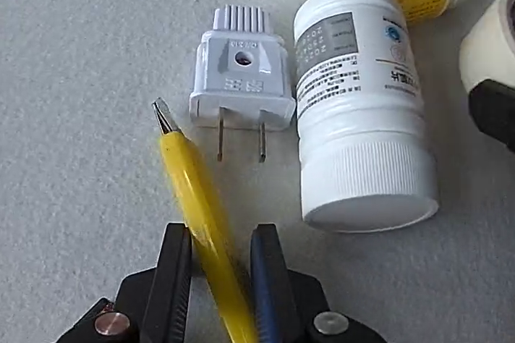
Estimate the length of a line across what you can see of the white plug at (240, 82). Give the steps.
Physical span ≈ 3.0 cm
Opposite edges: (194, 82), (290, 84)
Span in pixels = sqrt((290 - 194)^2 + (84 - 82)^2) = 96 px
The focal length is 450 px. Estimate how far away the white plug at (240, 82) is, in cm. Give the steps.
Distance = focal length * physical span / span in pixels = 450 * 3.0 / 96 = 14.1 cm
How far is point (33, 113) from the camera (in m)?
0.145
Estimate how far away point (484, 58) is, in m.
0.131
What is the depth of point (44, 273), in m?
0.121
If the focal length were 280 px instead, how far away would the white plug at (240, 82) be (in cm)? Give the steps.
Distance = focal length * physical span / span in pixels = 280 * 3.0 / 96 = 8.8 cm
